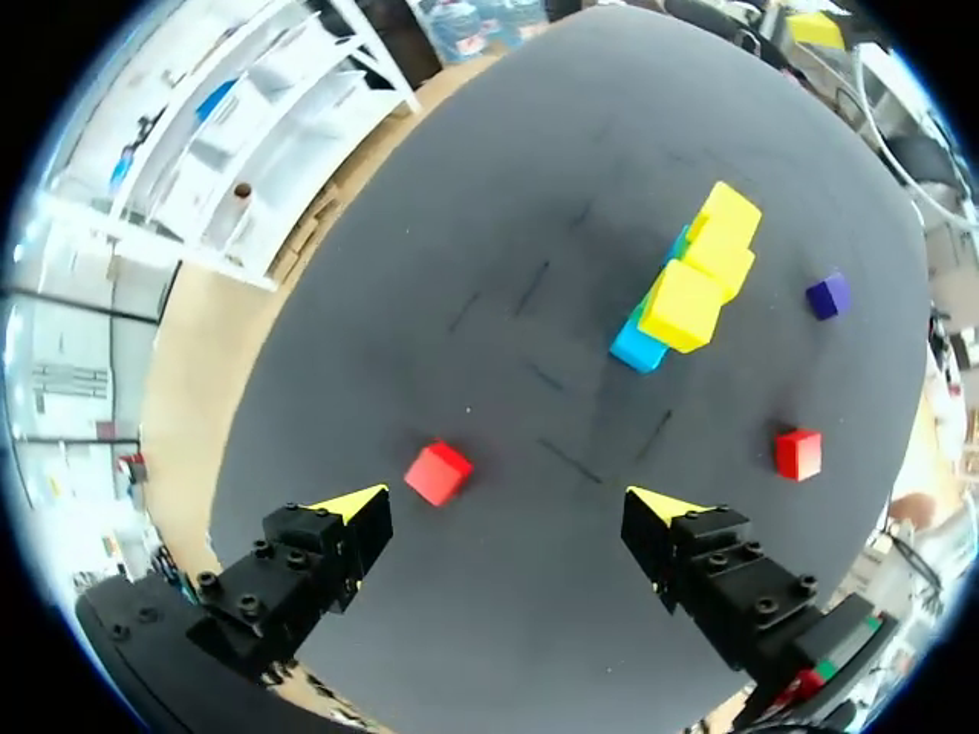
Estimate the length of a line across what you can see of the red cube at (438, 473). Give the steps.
True span ≈ 3.3 cm
Edges: (418, 458), (459, 488)
Span in the image = √((459 - 418)² + (488 - 458)²) = 51 px
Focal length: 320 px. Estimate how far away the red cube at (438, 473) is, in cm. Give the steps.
Distance from the camera = focal length · true span / span in the image = 320 · 3.3 / 51 = 20.7 cm
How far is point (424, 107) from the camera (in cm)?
108.3
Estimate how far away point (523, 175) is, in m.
0.234
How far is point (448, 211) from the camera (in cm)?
24.4
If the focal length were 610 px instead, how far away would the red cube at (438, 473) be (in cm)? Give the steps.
Distance from the camera = focal length · true span / span in the image = 610 · 3.3 / 51 = 39.5 cm
